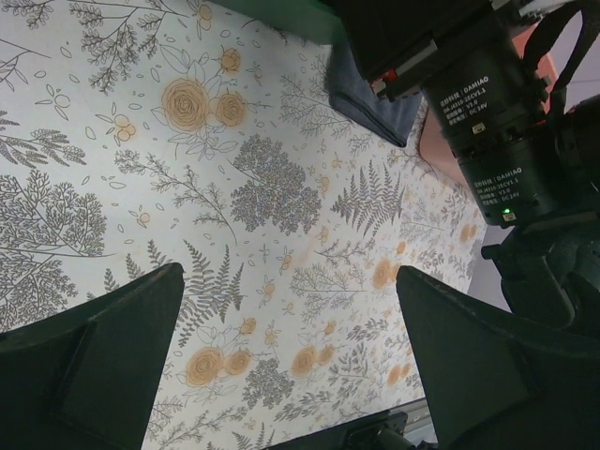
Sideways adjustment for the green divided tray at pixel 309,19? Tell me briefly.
Probably 1.4 centimetres right.
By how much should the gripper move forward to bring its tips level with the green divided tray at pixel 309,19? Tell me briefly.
Something like 24.1 centimetres.
